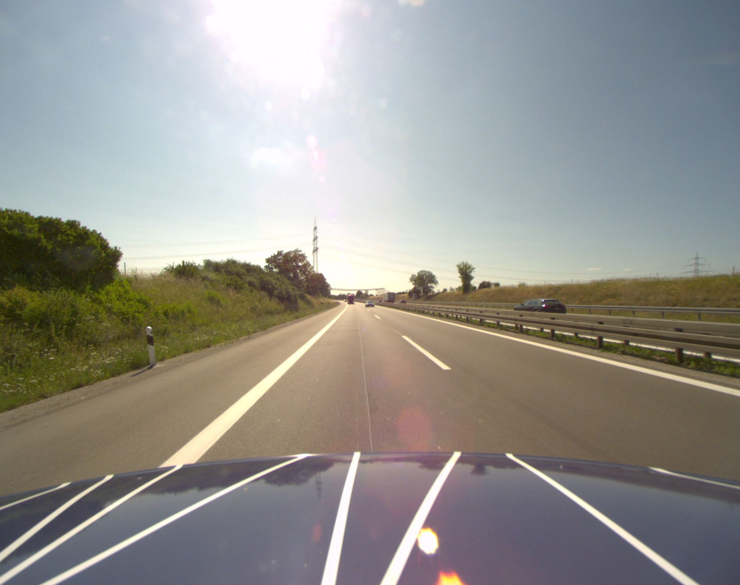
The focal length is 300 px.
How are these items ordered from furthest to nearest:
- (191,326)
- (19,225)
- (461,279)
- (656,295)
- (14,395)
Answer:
1. (461,279)
2. (656,295)
3. (191,326)
4. (19,225)
5. (14,395)

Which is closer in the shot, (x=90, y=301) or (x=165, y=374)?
(x=165, y=374)

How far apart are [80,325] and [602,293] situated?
3918 centimetres

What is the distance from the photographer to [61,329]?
323 inches

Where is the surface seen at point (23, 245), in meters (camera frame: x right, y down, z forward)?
(-11.46, -1.55, 9.34)

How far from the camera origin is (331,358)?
27.4ft

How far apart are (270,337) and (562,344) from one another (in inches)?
464

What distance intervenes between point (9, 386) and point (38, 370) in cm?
58

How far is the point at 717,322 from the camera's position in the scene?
719 inches

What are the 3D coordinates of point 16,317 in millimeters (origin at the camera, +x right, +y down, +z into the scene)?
(-9816, 702, 7749)

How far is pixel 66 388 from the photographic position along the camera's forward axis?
6.11 metres

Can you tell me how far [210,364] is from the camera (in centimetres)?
805

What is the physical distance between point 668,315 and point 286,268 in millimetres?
44828

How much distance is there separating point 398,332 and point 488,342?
4.97m

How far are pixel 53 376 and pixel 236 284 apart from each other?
2093 centimetres

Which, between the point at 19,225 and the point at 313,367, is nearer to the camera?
the point at 313,367

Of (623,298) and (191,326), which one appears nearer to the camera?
(191,326)

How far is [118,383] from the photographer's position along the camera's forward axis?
21.7ft

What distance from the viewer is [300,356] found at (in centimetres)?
894

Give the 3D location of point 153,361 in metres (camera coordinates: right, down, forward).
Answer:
(-5.67, 1.80, 7.40)

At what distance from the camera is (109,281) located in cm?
1325

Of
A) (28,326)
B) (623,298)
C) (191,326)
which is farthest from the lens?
(623,298)

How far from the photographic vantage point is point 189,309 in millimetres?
15484
